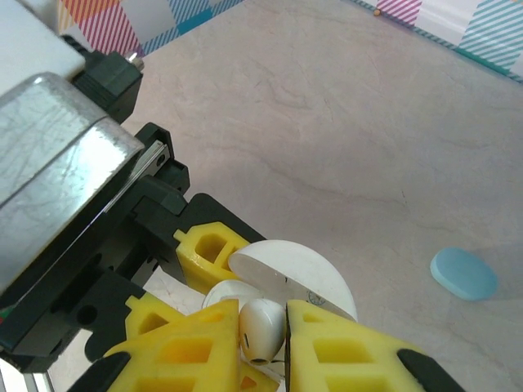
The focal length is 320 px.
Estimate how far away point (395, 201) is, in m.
0.396
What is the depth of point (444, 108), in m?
0.459
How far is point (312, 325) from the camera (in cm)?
7.4
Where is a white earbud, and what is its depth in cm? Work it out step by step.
Location: (262, 316)
Edge pixels: (262, 299), (262, 364)
Size in the image = 364 - 299 = 65 px
True size: about 1.6 cm
Distance from the camera = focal length * true size / size in the image = 320 * 1.6 / 65 = 7.9 cm
